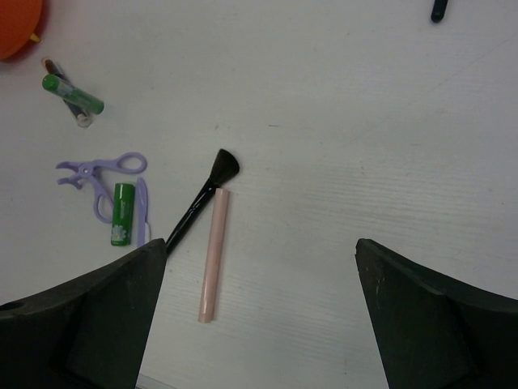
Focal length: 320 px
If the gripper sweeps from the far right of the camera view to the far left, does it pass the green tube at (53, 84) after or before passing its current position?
after

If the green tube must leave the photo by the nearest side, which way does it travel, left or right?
left

